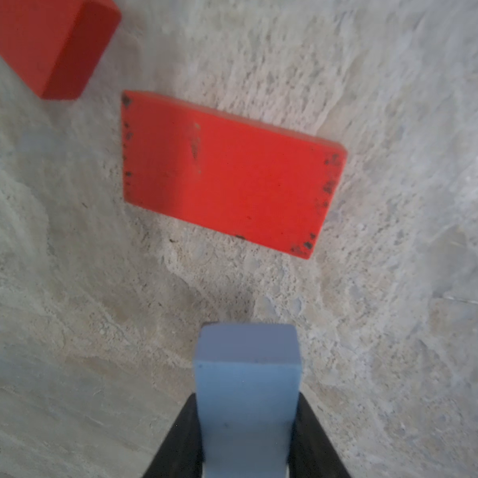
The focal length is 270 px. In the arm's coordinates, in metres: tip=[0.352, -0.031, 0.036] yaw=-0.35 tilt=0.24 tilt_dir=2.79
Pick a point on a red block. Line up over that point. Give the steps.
Red block: at (41, 39)
Going straight down, the gripper lands at: (247, 401)
Offset right in the image: about -0.054 m
Offset up in the image: about 0.102 m
Image right, in the arm's axes = (cos(yaw), sin(yaw)) = (cos(-0.35), sin(-0.35)) = (0.939, -0.343)
Image up, in the arm's axes = (-sin(yaw), cos(yaw)) = (0.343, 0.939)
Move = offset right * image right + offset up * image up = -0.054 * (0.939, -0.343) + 0.102 * (0.343, 0.939) = (-0.016, 0.114) m
Goal = tip + move = (0.352, -0.031) + (-0.016, 0.114) = (0.336, 0.083) m
Distance to move = sqrt((-0.016)^2 + 0.114^2) = 0.115 m
Already lined up (within 0.02 m)? 0.115 >= 0.02, so no
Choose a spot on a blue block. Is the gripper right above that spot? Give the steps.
Blue block: at (247, 385)
Going straight down, the gripper lands at: (247, 401)
Offset right in the image: about 0.004 m
Offset up in the image: about 0.028 m
Image right, in the arm's axes = (cos(yaw), sin(yaw)) = (cos(-0.35), sin(-0.35)) = (0.939, -0.343)
Image up, in the arm's axes = (-sin(yaw), cos(yaw)) = (0.343, 0.939)
Move = offset right * image right + offset up * image up = 0.004 * (0.939, -0.343) + 0.028 * (0.343, 0.939) = (0.013, 0.025) m
Goal = tip + move = (0.352, -0.031) + (0.013, 0.025) = (0.365, -0.006) m
Distance to move = sqrt(0.013^2 + 0.025^2) = 0.028 m
Lined up (within 0.02 m)? 0.028 >= 0.02, so no
